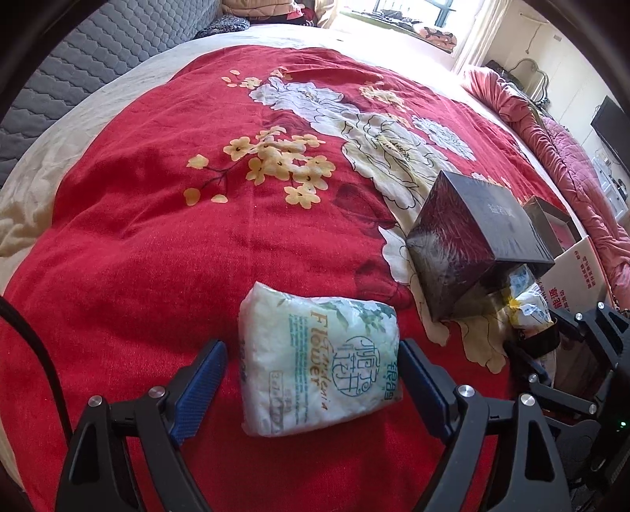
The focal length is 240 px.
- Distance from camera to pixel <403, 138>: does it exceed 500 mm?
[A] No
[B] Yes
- A
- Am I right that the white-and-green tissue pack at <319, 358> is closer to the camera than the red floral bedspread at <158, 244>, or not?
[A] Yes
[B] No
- A
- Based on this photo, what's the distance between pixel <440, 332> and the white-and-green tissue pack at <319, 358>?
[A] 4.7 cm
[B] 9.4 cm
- B
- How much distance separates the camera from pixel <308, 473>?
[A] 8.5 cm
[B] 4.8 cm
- A
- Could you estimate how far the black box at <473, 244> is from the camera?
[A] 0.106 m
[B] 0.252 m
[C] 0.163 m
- A
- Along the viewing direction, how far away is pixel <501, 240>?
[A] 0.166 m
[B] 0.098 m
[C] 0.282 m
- B
